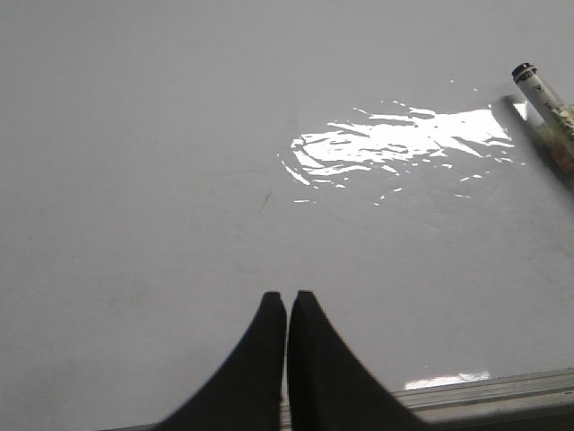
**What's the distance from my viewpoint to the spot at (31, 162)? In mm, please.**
Approx. 309 millimetres

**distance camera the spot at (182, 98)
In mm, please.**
Approx. 330 millimetres

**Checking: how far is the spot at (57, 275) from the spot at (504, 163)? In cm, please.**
Approx. 29.9 centimetres

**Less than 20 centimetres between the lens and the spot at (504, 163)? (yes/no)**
No

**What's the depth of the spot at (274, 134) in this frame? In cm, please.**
Approx. 31.7 centimetres

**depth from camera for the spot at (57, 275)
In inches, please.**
Approx. 10.8 inches

